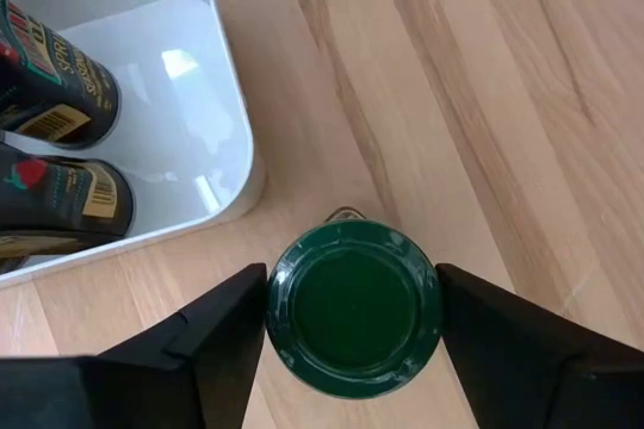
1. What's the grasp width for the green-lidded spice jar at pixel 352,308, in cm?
4.2 cm, roughly.
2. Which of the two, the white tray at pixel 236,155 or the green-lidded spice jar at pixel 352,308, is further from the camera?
Probably the white tray.
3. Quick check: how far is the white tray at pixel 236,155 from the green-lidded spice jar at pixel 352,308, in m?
Looks like 0.133 m.
